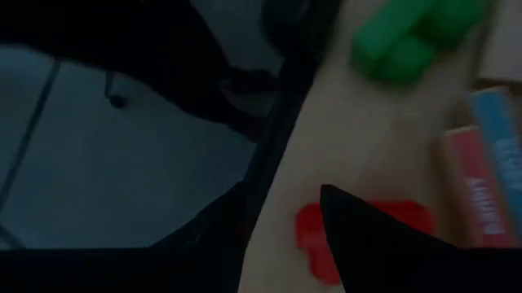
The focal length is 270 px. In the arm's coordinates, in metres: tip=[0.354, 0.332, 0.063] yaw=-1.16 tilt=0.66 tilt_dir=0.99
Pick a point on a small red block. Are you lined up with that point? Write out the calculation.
Small red block: pixel (309, 237)
Where the gripper would land if it went straight down: (320, 192)
Gap right in the image ≈ 0.000 m
Gap up in the image ≈ -0.023 m
Image right, in the arm's axes = (cos(yaw), sin(yaw)) = (cos(-1.16), sin(-1.16)) = (0.399, -0.917)
Image up, in the arm's axes = (-sin(yaw), cos(yaw)) = (0.917, 0.399)
Move = gap right × image right + gap up × image up = 0.000 × (0.399, -0.917) + (-0.023) × (0.917, 0.399) = (-0.021, -0.009) m
Goal = tip + move = (0.354, 0.332) + (-0.021, -0.009) = (0.333, 0.323) m
Distance to move = √((-0.021)² + (-0.009)²) = 0.023 m
Lined up (within 0.02 m)? 0.023 ≥ 0.02, so no
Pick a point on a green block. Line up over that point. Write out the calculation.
Green block: pixel (404, 37)
Where the gripper would land if it went straight down: (320, 192)
Gap right in the image ≈ 0.052 m
Gap up in the image ≈ 0.080 m
Image right, in the arm's axes = (cos(yaw), sin(yaw)) = (cos(-1.16), sin(-1.16)) = (0.399, -0.917)
Image up, in the arm's axes = (-sin(yaw), cos(yaw)) = (0.917, 0.399)
Move = gap right × image right + gap up × image up = 0.052 × (0.399, -0.917) + 0.080 × (0.917, 0.399) = (0.094, -0.016) m
Goal = tip + move = (0.354, 0.332) + (0.094, -0.016) = (0.448, 0.316) m
Distance to move = √(0.094² + (-0.016)²) = 0.095 m
Lined up before the move (within 0.02 m)? 0.095 ≥ 0.02, so no
